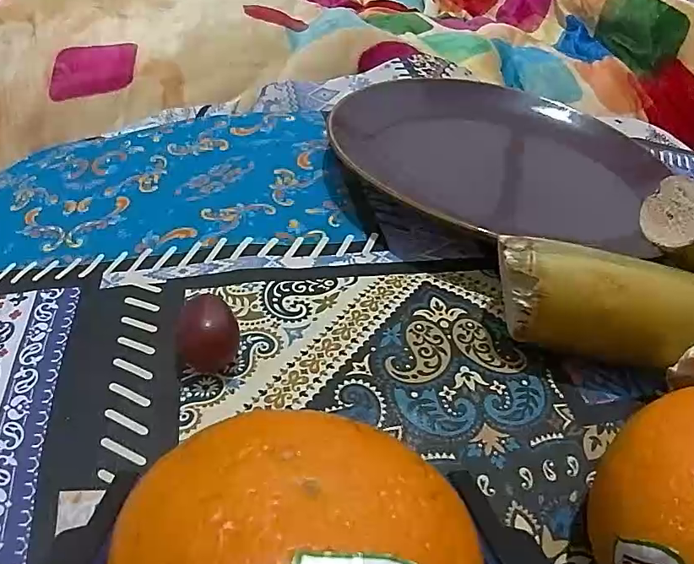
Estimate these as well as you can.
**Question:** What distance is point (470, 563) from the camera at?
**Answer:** Approximately 7.2 centimeters.

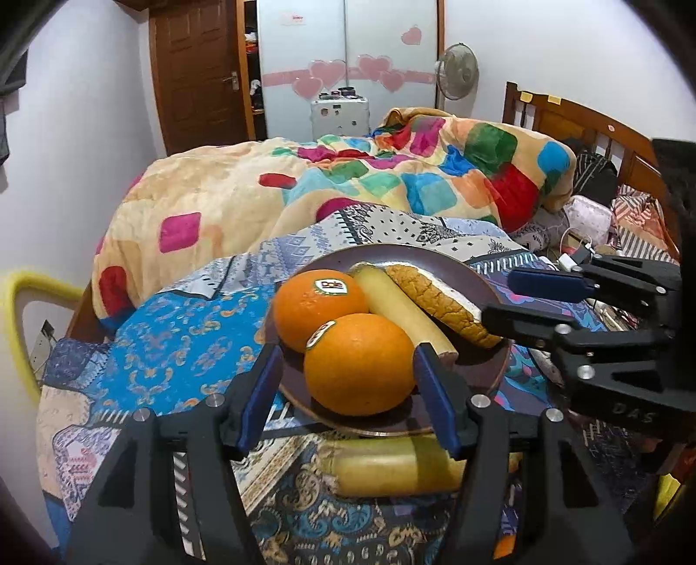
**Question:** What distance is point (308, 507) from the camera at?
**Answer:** Approximately 11.3 centimeters.

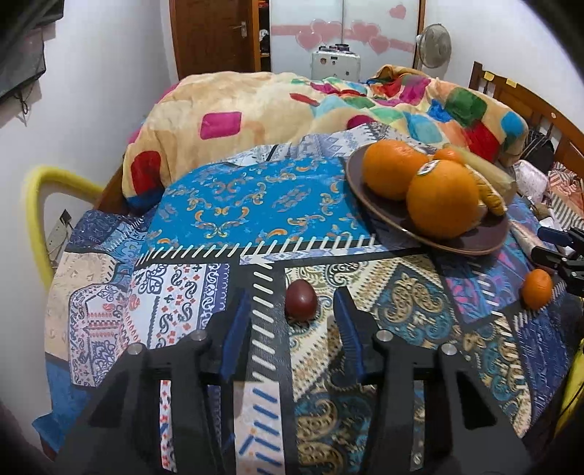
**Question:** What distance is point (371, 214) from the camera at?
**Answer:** Approximately 19.5 centimeters.

